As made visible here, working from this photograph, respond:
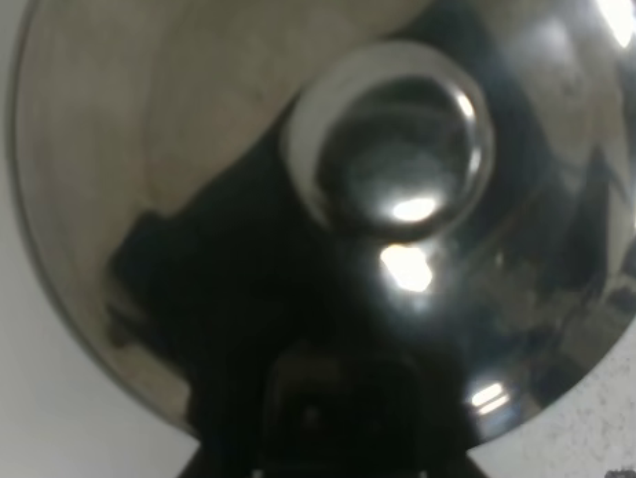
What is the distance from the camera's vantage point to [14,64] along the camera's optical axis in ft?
0.677

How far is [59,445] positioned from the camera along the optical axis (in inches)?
8.71

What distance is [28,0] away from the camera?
205mm

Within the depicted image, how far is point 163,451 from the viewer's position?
0.729 feet

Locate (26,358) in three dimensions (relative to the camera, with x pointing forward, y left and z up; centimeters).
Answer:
(21.8, 7.6, -3.1)

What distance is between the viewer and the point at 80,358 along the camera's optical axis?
218 millimetres

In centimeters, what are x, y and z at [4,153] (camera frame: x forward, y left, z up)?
(21.1, 7.9, 2.2)

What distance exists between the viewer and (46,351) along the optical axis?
218mm

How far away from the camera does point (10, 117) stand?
0.687 ft

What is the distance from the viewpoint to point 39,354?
218 millimetres

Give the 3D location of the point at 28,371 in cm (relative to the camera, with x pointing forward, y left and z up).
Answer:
(21.9, 7.5, -3.4)

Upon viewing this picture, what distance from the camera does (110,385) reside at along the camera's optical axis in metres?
0.220
